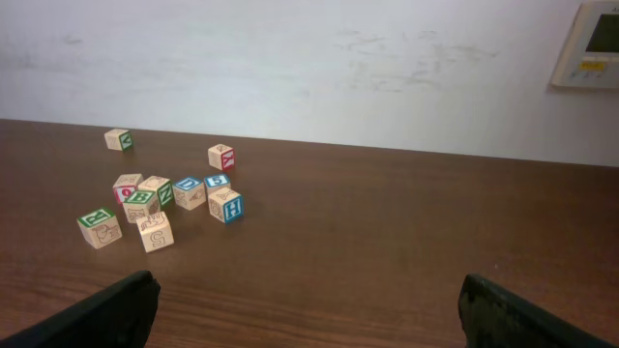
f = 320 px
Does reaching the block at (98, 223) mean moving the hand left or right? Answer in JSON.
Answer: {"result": "left"}
